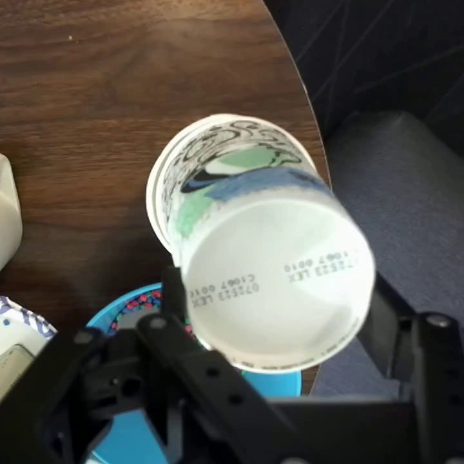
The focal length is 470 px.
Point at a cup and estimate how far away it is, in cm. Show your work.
Position in the image: (259, 234)
Edges: (181, 272), (343, 208)
Apparent size = sqrt((343 - 181)^2 + (272 - 208)^2) = 174 px
True size ≈ 5.5 cm
Distance = focal length * true size / apparent size = 470 * 5.5 / 174 = 14.9 cm
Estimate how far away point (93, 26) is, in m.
0.332
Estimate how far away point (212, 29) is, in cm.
33.7
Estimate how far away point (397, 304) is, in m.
0.135
